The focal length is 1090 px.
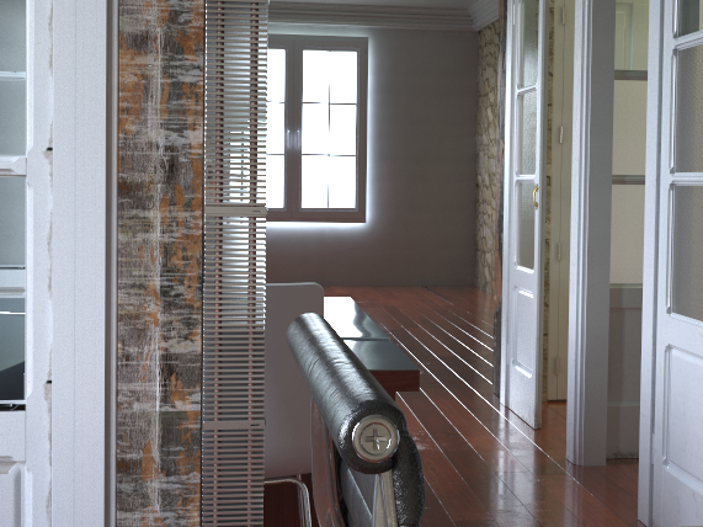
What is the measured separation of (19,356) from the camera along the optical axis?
2.04 meters

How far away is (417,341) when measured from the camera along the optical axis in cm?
779

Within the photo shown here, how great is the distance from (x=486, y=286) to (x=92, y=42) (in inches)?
379

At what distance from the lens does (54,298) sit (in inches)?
79.4

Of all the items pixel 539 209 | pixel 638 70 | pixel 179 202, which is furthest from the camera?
pixel 539 209

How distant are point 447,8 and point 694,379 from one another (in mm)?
8804

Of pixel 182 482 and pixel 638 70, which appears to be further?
pixel 638 70

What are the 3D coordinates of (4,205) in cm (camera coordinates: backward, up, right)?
(-202, 11, -63)

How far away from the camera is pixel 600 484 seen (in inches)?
164

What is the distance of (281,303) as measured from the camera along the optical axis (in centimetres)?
240

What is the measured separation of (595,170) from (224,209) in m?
2.64

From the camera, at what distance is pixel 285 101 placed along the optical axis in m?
11.5

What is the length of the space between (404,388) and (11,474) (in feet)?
3.58

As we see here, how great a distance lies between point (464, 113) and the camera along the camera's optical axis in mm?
11839

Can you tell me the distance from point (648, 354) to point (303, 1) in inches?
332

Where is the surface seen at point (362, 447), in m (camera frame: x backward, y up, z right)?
(-0.61, -0.10, 0.01)

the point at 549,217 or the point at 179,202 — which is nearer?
the point at 179,202

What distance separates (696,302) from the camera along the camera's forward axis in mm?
3302

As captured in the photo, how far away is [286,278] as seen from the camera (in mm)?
11775

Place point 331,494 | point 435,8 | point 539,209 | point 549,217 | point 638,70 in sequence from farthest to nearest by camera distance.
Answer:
point 435,8 > point 549,217 > point 539,209 > point 638,70 > point 331,494

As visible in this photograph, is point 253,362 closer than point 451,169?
Yes

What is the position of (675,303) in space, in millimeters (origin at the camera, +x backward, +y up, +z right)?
(-3460, -128, 1038)

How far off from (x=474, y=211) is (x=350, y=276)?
1.54 m
